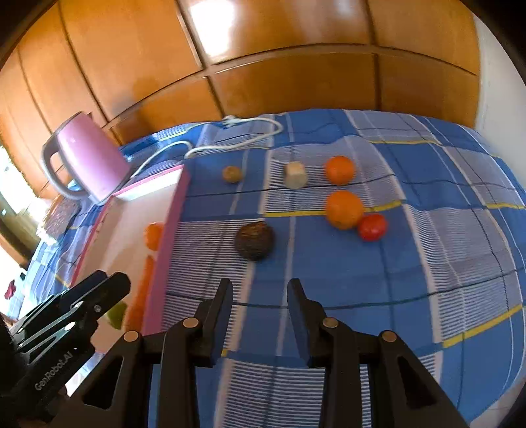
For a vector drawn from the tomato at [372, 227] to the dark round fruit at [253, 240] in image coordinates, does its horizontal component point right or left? Left.
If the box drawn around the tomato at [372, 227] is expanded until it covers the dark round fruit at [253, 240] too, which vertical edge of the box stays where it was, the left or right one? Right.
